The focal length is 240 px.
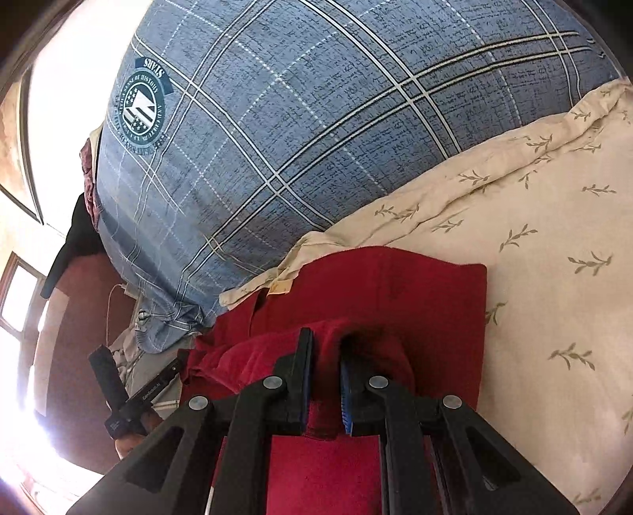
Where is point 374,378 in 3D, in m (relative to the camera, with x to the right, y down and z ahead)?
(0.019, 0.037, 0.078)

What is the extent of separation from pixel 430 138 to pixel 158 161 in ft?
1.101

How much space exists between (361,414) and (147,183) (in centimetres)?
40.7

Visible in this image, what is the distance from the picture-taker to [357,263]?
0.186m

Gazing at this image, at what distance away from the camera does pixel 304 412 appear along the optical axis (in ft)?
0.224

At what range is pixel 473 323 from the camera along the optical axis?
0.099 m

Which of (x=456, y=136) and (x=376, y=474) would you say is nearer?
(x=376, y=474)

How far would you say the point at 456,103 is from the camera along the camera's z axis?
13.5 centimetres

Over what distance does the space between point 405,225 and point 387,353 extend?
0.125 m

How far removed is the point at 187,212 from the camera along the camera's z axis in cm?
30.4

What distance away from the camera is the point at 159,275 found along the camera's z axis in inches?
18.25

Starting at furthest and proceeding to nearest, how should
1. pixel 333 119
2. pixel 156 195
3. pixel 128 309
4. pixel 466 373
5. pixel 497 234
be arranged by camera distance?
pixel 128 309
pixel 156 195
pixel 333 119
pixel 497 234
pixel 466 373

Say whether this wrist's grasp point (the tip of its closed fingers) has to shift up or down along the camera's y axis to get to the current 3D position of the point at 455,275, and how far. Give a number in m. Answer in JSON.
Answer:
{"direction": "up", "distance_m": 0.034}

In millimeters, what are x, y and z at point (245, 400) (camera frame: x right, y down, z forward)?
(-24, 41, 67)

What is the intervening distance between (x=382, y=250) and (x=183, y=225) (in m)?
0.299

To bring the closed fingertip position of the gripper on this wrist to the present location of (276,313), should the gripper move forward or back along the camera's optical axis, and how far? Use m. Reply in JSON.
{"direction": "forward", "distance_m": 0.119}

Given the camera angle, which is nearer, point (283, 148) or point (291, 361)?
point (291, 361)

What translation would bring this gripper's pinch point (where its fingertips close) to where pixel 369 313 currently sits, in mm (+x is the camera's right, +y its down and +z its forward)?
(30, -10, 25)

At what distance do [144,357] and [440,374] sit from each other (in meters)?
0.650

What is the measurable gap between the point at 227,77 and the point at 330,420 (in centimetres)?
28.5

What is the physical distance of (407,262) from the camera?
153 millimetres

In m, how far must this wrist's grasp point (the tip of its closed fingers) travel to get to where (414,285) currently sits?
0.062

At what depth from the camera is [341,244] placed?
0.237m

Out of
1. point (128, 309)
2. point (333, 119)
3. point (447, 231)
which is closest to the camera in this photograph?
point (447, 231)

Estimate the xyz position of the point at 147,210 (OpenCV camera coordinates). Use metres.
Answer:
(-0.300, -0.106, 0.334)

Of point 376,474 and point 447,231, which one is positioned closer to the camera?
point 376,474

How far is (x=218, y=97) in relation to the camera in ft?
0.615
